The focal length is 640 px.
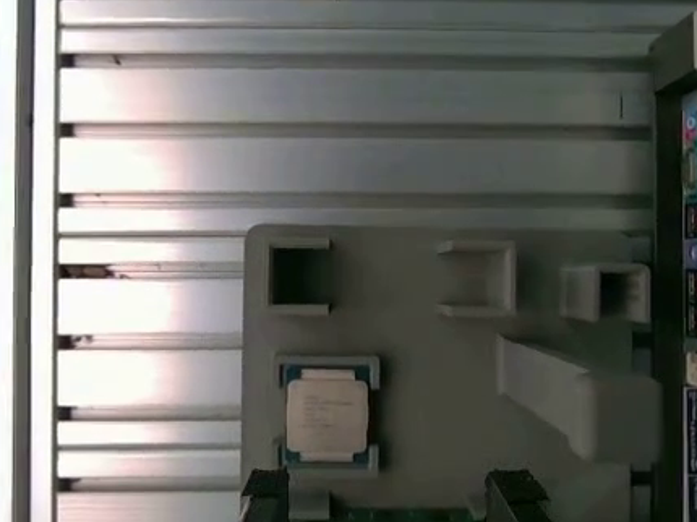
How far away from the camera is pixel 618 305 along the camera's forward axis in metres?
0.341

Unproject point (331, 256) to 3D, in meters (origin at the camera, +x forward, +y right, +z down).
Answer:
(0.355, -0.009, -0.002)

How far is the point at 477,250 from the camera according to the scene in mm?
326

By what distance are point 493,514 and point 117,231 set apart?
11.17 inches

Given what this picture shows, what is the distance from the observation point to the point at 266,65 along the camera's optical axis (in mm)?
361

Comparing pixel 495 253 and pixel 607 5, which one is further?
pixel 607 5

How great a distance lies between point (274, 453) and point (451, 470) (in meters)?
0.098

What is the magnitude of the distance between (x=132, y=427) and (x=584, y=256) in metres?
0.271

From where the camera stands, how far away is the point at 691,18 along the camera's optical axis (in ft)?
1.017

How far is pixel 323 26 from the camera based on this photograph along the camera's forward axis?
362mm

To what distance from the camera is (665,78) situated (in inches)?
13.28

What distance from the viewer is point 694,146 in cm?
33.4

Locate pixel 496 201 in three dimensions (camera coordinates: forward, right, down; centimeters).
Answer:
(36.5, 8.5, -3.4)

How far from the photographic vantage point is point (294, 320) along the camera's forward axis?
13.95 inches

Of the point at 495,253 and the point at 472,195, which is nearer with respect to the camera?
the point at 495,253

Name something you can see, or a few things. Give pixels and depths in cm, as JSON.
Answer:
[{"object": "green stick", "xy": [401, 513], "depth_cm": 34.9}, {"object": "cpu", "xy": [328, 415], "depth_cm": 34.0}]

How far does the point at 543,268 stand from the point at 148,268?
8.74 inches
